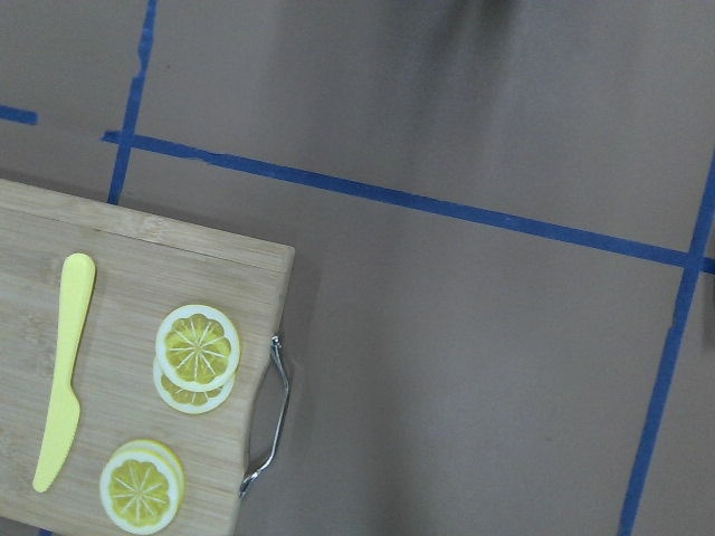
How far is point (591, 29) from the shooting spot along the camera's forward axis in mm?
346

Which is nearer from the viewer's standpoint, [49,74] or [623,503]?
[623,503]

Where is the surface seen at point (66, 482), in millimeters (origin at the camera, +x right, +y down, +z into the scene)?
(-210, 156, 370)

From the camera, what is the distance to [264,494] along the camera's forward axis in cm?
37.3

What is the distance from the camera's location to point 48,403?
371mm

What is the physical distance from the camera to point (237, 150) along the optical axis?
1.215 ft

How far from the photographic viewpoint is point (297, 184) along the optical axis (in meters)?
0.367

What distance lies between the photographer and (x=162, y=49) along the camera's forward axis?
374mm

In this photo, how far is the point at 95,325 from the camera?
366 mm

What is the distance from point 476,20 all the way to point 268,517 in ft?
1.245

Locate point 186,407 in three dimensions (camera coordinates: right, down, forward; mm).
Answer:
(-119, 97, 357)

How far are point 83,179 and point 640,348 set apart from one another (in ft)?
1.355

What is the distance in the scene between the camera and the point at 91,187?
382 mm

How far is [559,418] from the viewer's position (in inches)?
13.92

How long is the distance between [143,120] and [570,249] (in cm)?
31.6

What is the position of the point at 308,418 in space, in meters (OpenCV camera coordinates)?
(-0.036, 0.109, 0.369)

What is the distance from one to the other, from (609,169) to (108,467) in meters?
0.399

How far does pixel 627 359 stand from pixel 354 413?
0.190 metres

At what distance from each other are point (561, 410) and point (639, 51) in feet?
0.810

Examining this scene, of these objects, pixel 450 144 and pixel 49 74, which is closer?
pixel 450 144
